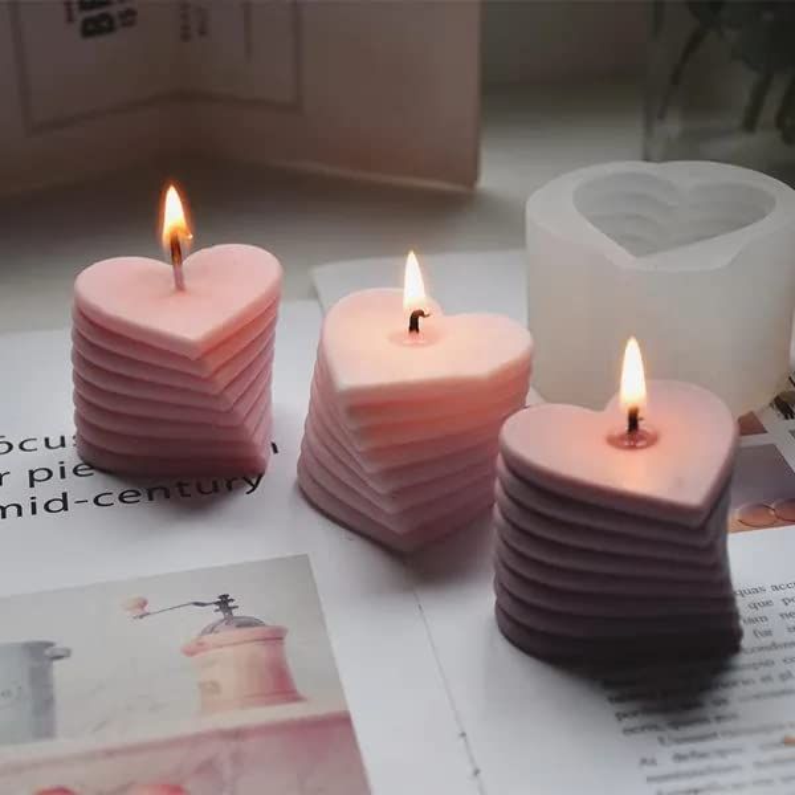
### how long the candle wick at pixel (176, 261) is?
0.6 inches

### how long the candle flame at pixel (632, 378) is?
0.7 inches

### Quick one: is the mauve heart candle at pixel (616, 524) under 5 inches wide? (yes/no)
yes

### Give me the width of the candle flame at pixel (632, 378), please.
0.2 inches

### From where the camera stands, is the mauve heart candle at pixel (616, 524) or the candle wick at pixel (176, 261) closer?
the mauve heart candle

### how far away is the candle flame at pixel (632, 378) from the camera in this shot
21.3 inches

